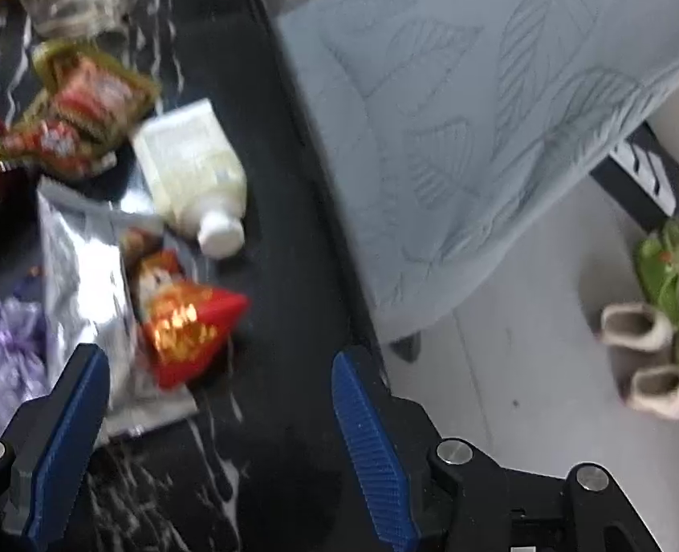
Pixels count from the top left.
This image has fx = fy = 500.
When you look at this photo, can you tell me which of the two, the spot at pixel column 419, row 212 or the spot at pixel column 270, row 26, is positioned farther away from the camera that took it?
=> The spot at pixel column 419, row 212
Determine whether the spot at pixel column 321, row 487 is positioned at a distance of less than 3 in from the camera. Reply YES or NO.
=> NO
Which one is less deep in the scene, the spot at pixel column 122, row 237 or the spot at pixel column 176, row 63?
=> The spot at pixel column 122, row 237
